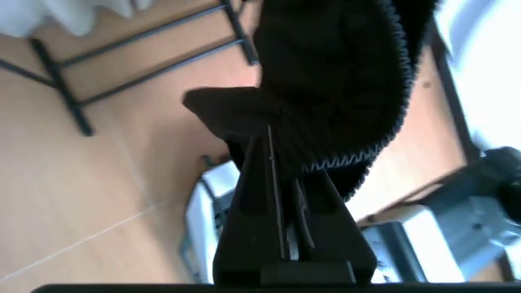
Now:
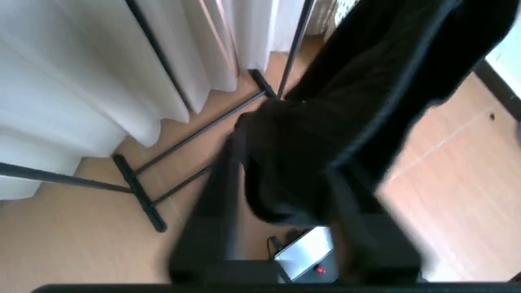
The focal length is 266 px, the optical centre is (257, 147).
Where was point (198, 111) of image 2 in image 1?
[143, 7]
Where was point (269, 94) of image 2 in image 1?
[230, 9]
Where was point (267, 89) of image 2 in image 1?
[228, 3]
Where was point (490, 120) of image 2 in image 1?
[424, 88]
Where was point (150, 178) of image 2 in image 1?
[77, 75]
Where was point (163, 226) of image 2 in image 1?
[90, 131]
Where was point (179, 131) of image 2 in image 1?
[120, 27]
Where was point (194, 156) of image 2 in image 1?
[135, 61]
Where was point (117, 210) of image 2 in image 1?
[34, 104]
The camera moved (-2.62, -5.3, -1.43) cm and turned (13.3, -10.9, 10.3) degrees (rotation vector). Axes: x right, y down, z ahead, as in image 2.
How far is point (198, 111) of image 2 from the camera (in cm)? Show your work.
Same point in image 1: (143, 7)
Lens distortion: small
With the camera's turn undone = (143, 7) rotated by (-13.3, 10.9, -10.3) degrees = (191, 99)
Shift in y = 99 - 111 = -12 px
Pixels from centre = 99 - 147 = -48 px
Depth = (focal length * move down - pixels from centre * move ahead) / shift = (266 * (-5.3) - (-48) * (-1.43)) / (-12) = (-1409.8 - 68.64) / (-12) = -1478.44 / (-12) = 123.2 cm
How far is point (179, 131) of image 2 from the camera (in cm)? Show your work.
Same point in image 1: (120, 27)
Lens distortion: small
With the camera's turn undone = (120, 27) rotated by (-13.3, 10.9, -10.3) degrees = (174, 119)
Shift in y = 119 - 131 = -12 px
Pixels from centre = 119 - 147 = -28 px
Depth = (focal length * move down - pixels from centre * move ahead) / shift = (266 * (-5.3) - (-28) * (-1.43)) / (-12) = (-1409.8 - 40.04) / (-12) = -1449.84 / (-12) = 120.8 cm
